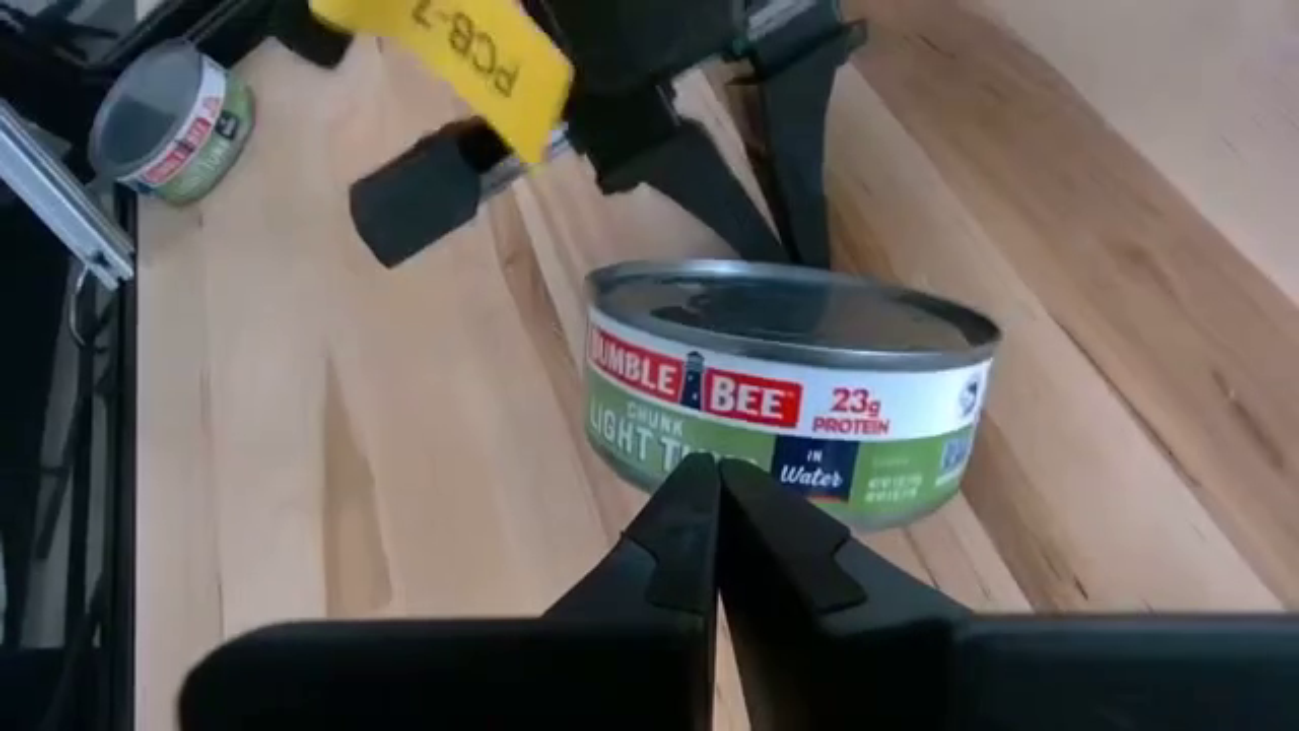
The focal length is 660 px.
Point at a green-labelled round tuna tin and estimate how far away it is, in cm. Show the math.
Position in the image: (173, 118)
Edges: (132, 186), (214, 63)
Size in pixels = √((214 - 132)² + (186 - 63)²) = 148 px
True size ≈ 8.0 cm
Depth = focal length · true size / size in pixels = 660 · 8.0 / 148 = 35.7 cm
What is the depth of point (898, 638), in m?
0.043
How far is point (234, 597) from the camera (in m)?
0.252
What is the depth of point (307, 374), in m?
0.278
